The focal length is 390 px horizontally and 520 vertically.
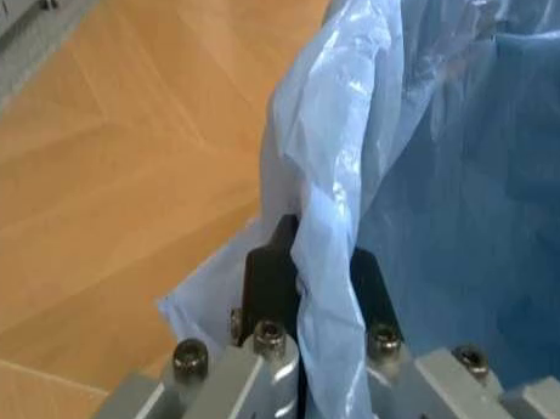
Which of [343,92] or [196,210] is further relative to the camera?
[196,210]

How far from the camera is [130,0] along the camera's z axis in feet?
3.421

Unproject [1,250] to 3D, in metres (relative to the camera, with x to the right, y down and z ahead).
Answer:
(-0.416, 0.046, 0.575)

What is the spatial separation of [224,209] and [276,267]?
575mm

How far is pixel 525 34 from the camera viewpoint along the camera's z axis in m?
0.159

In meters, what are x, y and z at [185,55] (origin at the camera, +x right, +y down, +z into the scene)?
(-0.220, -0.268, 0.928)

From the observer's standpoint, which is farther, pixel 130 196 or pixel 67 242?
pixel 130 196

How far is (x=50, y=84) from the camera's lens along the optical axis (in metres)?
0.810

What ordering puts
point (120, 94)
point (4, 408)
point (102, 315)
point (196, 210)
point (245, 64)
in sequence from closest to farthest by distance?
point (4, 408) < point (102, 315) < point (196, 210) < point (120, 94) < point (245, 64)

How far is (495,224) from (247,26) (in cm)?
93.7

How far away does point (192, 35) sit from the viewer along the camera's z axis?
3.208 feet

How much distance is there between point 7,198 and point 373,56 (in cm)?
70.1

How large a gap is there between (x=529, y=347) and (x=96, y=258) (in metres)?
0.561

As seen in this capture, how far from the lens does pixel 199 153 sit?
74.6cm

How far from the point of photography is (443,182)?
19.1cm

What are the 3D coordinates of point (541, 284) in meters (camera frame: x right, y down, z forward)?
(0.133, 0.029, 0.200)

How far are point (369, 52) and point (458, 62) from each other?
0.072 m

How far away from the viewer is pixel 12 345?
49.9 cm

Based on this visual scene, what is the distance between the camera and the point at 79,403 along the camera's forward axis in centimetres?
47.1

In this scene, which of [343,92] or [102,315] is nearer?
[343,92]

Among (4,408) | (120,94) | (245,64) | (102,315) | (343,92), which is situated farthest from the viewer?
(245,64)

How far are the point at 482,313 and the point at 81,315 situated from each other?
0.507 metres

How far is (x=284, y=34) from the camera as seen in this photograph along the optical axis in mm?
1036
